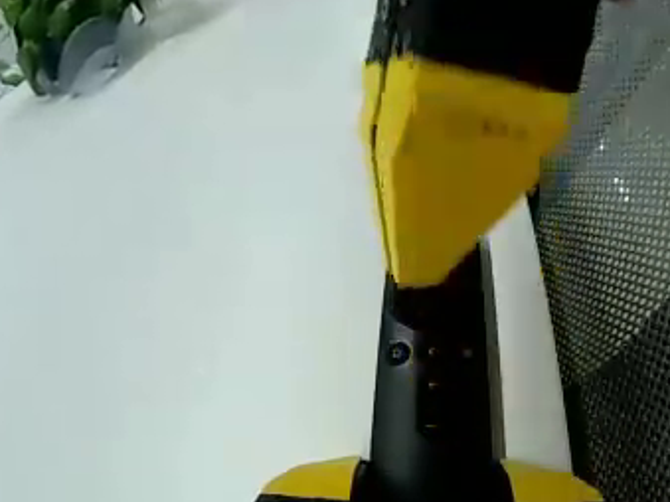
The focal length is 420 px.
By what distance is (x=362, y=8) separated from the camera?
0.432m

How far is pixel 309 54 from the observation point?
0.356 meters

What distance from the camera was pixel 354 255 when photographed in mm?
188

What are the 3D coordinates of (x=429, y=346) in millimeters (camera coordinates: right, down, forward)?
(27, 28, 116)

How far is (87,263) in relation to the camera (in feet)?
0.743

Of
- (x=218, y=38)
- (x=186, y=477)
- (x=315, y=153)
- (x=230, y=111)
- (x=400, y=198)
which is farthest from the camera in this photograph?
(x=218, y=38)

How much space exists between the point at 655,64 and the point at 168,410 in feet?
0.826

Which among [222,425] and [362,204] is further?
[362,204]

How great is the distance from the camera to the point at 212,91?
13.47 inches

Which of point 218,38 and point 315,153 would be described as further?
point 218,38

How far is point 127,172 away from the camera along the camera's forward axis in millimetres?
283

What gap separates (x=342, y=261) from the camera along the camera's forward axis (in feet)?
0.614

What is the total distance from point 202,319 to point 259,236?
5.1 centimetres

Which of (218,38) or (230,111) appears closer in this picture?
(230,111)

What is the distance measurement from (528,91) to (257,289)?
0.153m

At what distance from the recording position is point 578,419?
137 millimetres

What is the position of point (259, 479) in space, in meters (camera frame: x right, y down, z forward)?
(-0.031, 0.080, 0.132)

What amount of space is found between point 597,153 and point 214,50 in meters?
0.410

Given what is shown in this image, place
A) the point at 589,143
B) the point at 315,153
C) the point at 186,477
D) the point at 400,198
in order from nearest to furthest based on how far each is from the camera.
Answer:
the point at 400,198 → the point at 186,477 → the point at 589,143 → the point at 315,153

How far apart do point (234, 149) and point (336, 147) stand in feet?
0.239

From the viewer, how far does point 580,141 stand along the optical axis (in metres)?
0.178

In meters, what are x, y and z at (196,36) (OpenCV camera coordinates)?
(-0.197, -0.275, 0.481)

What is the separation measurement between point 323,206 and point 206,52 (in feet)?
1.069
